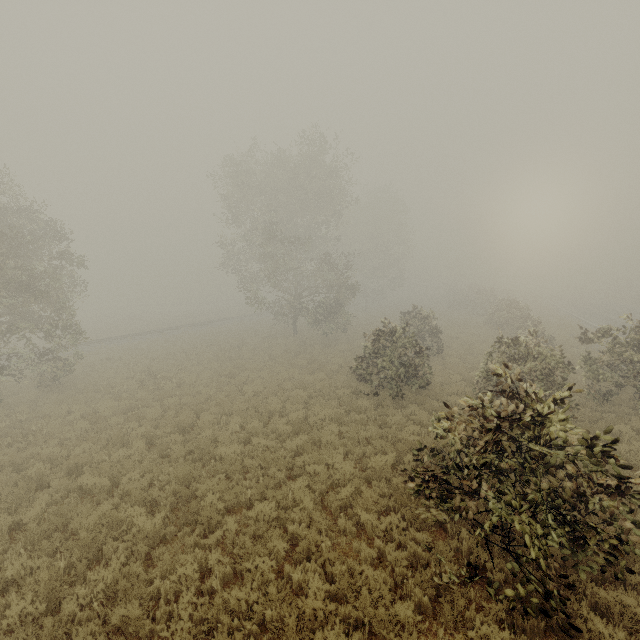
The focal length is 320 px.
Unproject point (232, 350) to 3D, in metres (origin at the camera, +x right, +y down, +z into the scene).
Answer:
(-7.11, 2.48, 26.02)

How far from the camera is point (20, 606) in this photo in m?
5.47

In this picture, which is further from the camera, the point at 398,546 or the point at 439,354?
the point at 439,354

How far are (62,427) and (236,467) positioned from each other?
886cm

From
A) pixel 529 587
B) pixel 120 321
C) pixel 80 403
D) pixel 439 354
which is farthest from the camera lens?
pixel 120 321

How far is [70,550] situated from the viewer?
6.79 m

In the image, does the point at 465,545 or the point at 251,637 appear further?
the point at 465,545

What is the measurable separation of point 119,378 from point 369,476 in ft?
57.4

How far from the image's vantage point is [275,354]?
23531 millimetres

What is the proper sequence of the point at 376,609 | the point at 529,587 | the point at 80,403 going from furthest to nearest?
the point at 80,403 > the point at 376,609 > the point at 529,587

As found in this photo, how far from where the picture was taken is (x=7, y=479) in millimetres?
9445

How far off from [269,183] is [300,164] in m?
3.84

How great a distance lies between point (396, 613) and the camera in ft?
17.0

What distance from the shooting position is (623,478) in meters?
4.48

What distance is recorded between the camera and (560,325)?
96.2ft

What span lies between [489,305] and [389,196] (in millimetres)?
19467

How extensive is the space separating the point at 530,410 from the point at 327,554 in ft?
15.8

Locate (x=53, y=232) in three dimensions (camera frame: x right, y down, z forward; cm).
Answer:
(-1508, -495, 1811)

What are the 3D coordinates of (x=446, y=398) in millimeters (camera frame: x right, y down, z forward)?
(5618, 3486, 14211)
